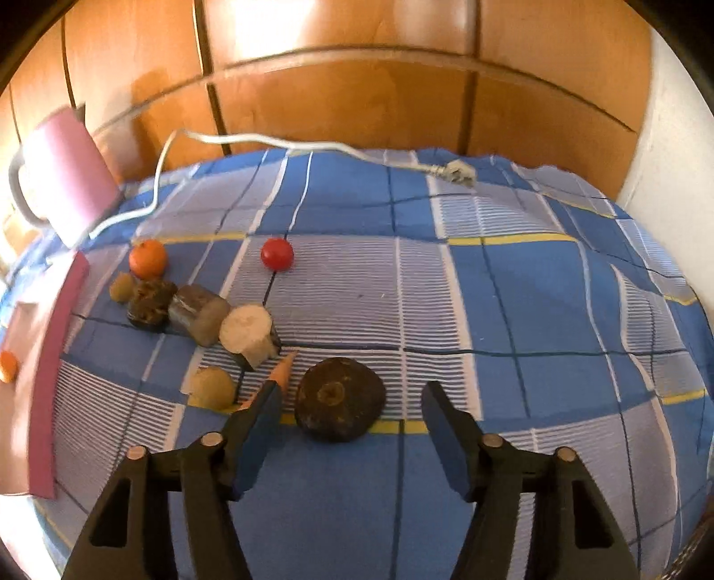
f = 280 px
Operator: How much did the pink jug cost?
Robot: I can't tell its price from a photo.
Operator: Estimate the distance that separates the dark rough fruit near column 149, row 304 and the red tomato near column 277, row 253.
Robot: 0.108 m.
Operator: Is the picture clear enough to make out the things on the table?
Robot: Yes, it is a little soft, but the things on the table can be made out in the light.
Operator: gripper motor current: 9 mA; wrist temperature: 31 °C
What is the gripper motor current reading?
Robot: The gripper motor current is 9 mA.
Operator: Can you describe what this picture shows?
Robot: A black two-fingered gripper is over a table with a blue and white checked cloth, where several small fruit- and vegetable-like items lie near a pink box, a pink jug and a white cable, with wooden panelling behind.
